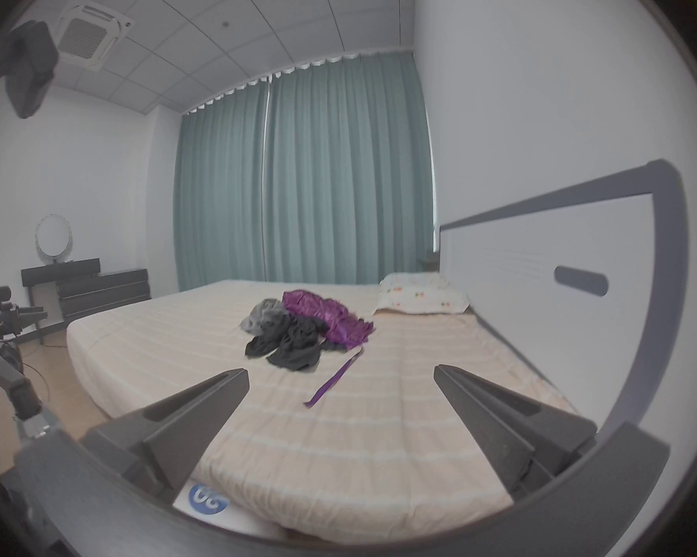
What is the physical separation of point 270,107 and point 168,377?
264.2 cm

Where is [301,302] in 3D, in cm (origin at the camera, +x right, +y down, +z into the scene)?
(-18.9, 9.9, 80.8)

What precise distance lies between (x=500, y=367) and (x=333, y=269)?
5.366 ft

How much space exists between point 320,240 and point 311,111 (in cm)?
140.1

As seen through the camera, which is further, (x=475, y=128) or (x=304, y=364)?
(x=475, y=128)

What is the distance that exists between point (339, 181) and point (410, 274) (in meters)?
1.098

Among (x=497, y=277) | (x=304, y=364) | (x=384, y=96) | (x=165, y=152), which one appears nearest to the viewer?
(x=304, y=364)

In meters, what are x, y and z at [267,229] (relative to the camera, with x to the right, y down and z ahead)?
(-0.848, -0.510, 2.012)

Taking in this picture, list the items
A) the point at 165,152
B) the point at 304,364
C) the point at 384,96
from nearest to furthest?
the point at 304,364
the point at 384,96
the point at 165,152

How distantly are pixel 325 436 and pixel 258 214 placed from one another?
7.086 ft

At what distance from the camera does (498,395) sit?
0.059 metres

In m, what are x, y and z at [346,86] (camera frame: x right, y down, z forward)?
(0.006, -2.001, 1.618)

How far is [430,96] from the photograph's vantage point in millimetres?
1340

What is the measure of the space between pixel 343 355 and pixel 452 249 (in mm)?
945

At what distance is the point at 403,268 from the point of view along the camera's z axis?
6.174ft

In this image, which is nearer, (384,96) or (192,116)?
(384,96)

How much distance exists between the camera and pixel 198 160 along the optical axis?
6.709 ft

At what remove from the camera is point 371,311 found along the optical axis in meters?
0.976

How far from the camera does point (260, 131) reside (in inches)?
72.61

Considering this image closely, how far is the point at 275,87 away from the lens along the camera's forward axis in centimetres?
172.6

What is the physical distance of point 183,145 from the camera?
2.056 m

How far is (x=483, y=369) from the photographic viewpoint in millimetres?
463

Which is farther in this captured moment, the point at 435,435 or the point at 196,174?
the point at 196,174
